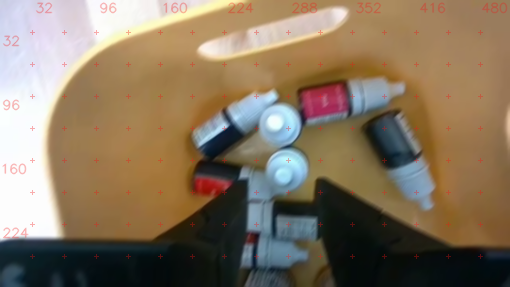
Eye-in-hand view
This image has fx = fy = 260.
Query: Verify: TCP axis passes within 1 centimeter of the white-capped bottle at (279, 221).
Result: No
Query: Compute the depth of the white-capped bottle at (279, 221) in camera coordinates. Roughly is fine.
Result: It's roughly 12 centimeters from the lens.
